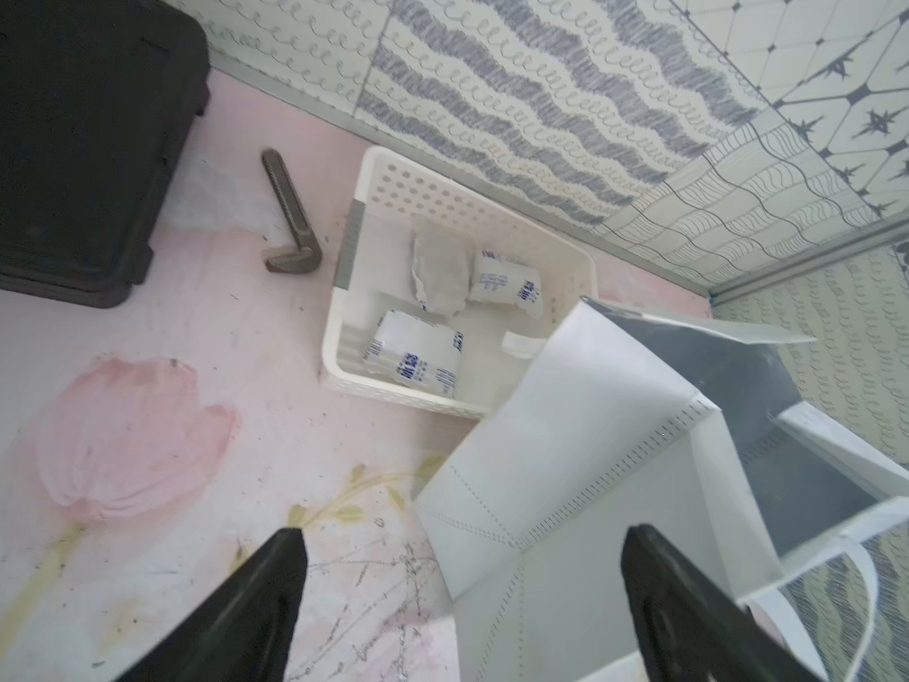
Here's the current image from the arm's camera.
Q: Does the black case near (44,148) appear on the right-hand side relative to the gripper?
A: No
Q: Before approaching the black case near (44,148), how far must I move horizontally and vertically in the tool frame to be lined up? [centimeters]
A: It's 26.3 centimeters left and 7.6 centimeters up in the gripper's frame.
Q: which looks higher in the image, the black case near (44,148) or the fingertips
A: In the image, the black case near (44,148) appears higher than the fingertips.
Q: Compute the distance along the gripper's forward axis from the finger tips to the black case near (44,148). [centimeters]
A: 20.0 centimeters more.
